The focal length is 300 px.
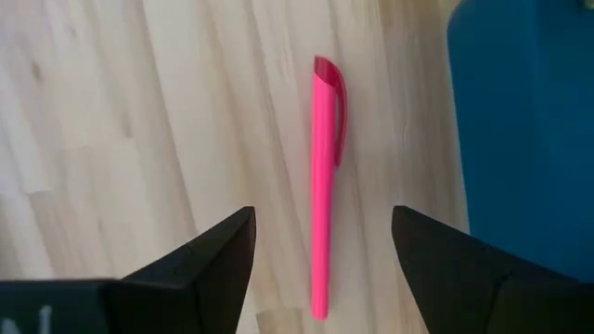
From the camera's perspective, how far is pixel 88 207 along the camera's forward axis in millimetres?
168

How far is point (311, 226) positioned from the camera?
16.3 cm

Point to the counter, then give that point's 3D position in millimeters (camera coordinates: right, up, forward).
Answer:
(112, 111), at (-100, 31, 160)

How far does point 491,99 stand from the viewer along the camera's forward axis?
0.481 feet

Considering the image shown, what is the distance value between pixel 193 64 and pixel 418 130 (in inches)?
4.71

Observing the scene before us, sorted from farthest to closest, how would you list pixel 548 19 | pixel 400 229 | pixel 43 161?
pixel 43 161 → pixel 548 19 → pixel 400 229

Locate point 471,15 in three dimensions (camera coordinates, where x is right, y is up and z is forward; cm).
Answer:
(8.1, 7.3, 14.0)

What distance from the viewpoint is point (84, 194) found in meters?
0.167

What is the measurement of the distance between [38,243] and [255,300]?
0.429 ft

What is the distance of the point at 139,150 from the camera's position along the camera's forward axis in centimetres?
16.2

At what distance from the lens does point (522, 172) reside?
0.496ft

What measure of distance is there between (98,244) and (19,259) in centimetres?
5.0

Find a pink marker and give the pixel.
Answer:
(325, 186)

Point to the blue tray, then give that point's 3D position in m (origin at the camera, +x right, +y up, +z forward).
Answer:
(529, 122), at (0.114, 0.024, 0.147)

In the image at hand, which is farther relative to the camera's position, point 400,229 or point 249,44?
point 249,44

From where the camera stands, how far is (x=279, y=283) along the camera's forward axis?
16.9 cm

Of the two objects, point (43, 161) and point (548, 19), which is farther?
point (43, 161)

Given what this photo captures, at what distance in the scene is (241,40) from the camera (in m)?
0.151

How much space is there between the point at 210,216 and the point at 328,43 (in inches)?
4.34

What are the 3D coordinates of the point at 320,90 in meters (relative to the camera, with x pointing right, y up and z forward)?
(0.010, 0.037, 0.142)
